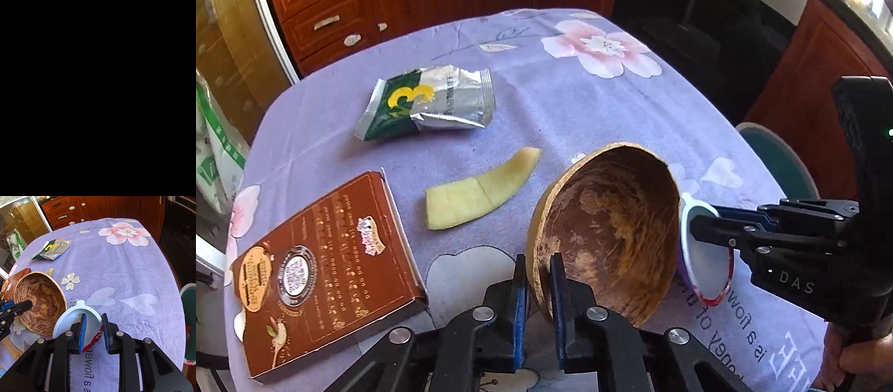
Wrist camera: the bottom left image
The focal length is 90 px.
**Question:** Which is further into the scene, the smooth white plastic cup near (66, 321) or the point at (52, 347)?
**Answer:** the smooth white plastic cup near (66, 321)

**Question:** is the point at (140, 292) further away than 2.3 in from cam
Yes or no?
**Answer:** yes

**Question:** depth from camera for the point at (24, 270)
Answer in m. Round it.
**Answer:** about 0.20 m

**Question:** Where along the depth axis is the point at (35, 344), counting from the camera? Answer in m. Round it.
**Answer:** about 0.06 m

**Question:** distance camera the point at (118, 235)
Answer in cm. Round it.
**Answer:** about 22 cm

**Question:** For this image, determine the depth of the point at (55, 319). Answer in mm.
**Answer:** about 136 mm

